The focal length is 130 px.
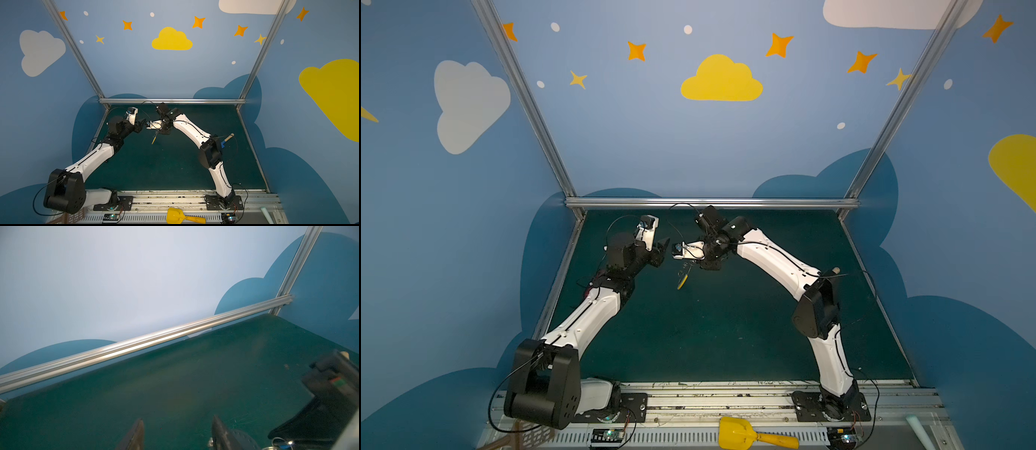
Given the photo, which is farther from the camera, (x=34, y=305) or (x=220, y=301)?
(x=220, y=301)

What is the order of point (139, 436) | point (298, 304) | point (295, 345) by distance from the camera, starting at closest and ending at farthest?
point (139, 436) < point (295, 345) < point (298, 304)

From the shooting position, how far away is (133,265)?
1.081 feet

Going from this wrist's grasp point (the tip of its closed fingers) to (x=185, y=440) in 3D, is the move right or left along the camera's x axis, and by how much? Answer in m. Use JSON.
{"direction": "right", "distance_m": 0.022}

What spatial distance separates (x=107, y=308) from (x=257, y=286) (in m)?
0.613

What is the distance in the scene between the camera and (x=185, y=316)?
49.7 centimetres

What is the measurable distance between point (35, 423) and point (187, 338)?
51.3 centimetres

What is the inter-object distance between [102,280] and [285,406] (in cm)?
56.5

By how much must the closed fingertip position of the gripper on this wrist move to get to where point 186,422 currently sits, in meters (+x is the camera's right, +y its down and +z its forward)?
(0.024, 0.114, 0.215)

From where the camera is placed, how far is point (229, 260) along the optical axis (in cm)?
43.7

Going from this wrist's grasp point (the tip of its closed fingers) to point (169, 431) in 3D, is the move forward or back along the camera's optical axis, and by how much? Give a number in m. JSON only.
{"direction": "forward", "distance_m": 0.203}

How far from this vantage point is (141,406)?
0.340 metres

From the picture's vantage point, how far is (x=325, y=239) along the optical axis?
0.480m

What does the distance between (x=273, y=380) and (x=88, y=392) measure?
56.0 centimetres

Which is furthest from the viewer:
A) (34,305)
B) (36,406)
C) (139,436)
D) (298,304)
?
(298,304)

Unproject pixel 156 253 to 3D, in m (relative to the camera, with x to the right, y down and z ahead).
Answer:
(-0.055, -0.242, 0.337)

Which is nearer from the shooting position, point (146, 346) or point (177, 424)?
point (177, 424)

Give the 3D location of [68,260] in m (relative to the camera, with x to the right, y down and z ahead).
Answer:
(-0.233, -0.181, 0.272)

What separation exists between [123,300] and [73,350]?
0.205 metres

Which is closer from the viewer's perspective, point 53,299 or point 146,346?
point 53,299

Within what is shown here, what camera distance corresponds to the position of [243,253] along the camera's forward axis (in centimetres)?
44.1

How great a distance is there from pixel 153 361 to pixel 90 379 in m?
0.206

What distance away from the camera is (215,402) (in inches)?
13.53

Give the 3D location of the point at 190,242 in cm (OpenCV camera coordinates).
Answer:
(3.8, -28.5, 35.5)

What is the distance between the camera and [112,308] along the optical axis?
366mm

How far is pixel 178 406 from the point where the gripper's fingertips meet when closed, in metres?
0.260

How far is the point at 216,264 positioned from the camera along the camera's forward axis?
426 millimetres
